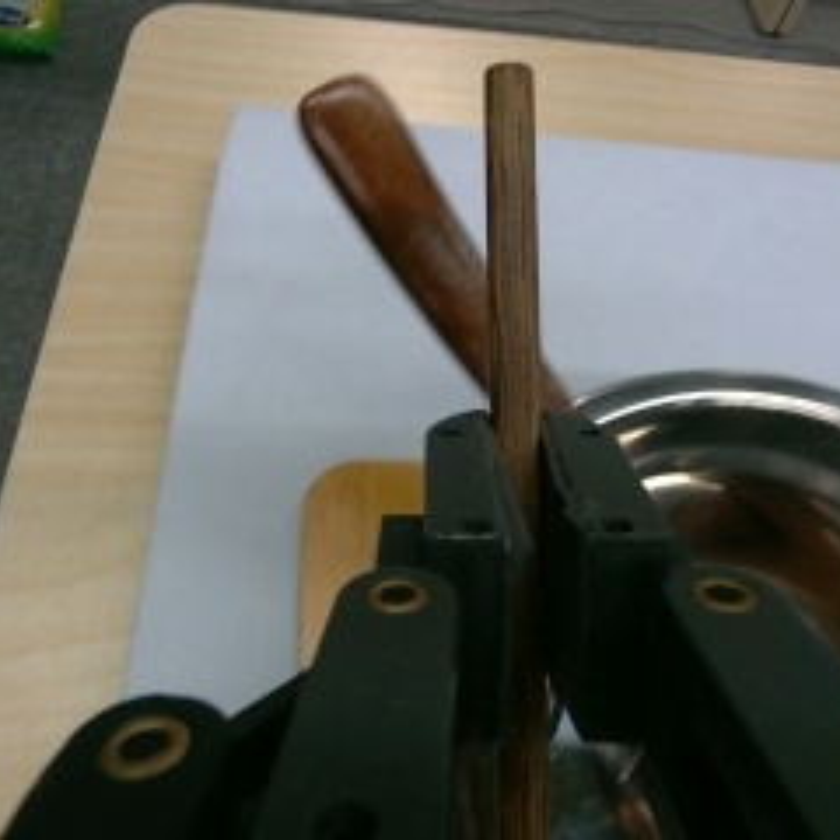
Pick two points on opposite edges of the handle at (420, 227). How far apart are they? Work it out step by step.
Actual span ≈ 1.2 cm
Opposite edges: (381, 250), (451, 210)
Span in pixels = √((451 - 381)² + (250 - 210)²) = 81 px
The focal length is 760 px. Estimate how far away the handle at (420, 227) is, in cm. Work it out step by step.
Depth = focal length × actual span / span in pixels = 760 × 1.2 / 81 = 11.3 cm
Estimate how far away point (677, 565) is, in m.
0.08
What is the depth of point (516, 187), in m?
0.10
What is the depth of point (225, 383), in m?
0.19
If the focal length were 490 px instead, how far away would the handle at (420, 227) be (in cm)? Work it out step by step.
Depth = focal length × actual span / span in pixels = 490 × 1.2 / 81 = 7.3 cm
